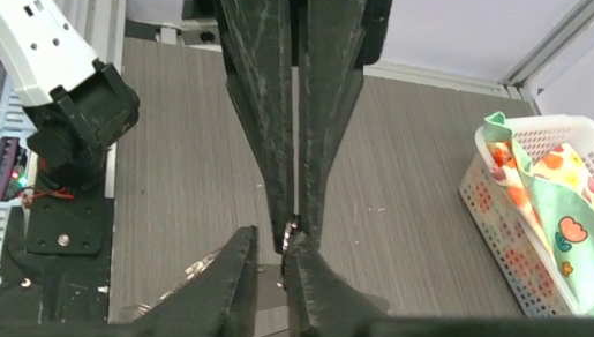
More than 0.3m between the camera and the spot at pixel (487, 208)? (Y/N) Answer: Y
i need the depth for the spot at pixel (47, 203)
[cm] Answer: 49.3cm
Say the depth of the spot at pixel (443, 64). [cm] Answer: 93.2cm
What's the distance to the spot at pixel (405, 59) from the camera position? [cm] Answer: 91.0cm
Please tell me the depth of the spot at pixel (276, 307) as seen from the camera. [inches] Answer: 20.9in
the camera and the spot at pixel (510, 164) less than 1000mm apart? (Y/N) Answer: Y
